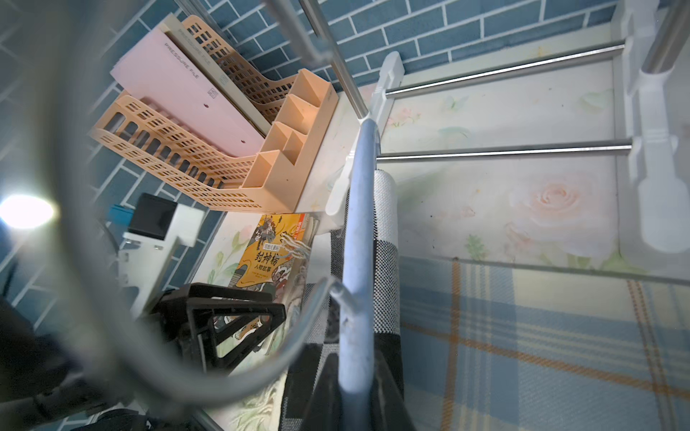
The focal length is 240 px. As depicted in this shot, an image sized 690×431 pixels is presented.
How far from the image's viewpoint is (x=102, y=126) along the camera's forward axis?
485mm

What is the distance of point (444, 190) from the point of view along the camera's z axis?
1.246ft

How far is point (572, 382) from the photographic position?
22.4cm

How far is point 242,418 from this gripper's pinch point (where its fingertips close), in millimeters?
375

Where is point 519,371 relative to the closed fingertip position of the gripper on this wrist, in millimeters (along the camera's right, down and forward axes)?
(171, 88, 149)

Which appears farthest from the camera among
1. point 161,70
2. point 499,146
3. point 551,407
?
point 161,70

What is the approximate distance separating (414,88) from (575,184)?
0.316m

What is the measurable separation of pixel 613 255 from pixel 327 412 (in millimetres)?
342

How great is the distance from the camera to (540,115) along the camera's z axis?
364 mm

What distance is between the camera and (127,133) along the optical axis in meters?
0.520

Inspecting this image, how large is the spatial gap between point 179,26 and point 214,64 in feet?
0.200

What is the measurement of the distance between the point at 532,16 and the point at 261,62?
635 millimetres

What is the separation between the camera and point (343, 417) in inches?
2.66

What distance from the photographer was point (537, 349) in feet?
0.809

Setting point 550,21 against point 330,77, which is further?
point 330,77

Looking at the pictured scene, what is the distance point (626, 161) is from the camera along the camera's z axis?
0.287m

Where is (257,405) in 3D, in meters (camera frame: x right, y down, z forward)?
(-0.134, 0.248, 0.354)

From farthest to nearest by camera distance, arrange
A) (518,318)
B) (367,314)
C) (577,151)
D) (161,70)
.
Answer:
(161,70) → (577,151) → (518,318) → (367,314)

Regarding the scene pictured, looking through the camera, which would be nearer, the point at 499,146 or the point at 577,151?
the point at 577,151

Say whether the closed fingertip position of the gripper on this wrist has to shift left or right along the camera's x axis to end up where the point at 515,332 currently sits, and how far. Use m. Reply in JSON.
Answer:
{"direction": "right", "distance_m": 0.179}

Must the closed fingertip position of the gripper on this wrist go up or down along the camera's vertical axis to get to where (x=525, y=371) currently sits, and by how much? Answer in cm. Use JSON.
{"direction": "down", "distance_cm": 8.7}

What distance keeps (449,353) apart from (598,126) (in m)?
0.339

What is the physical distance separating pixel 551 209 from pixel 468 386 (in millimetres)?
220

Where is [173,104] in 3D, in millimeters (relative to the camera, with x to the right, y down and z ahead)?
(-350, -223, 485)

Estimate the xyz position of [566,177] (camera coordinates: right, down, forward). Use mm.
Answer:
(278, -56, 309)

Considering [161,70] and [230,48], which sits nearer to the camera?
[161,70]

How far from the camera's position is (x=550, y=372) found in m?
0.234
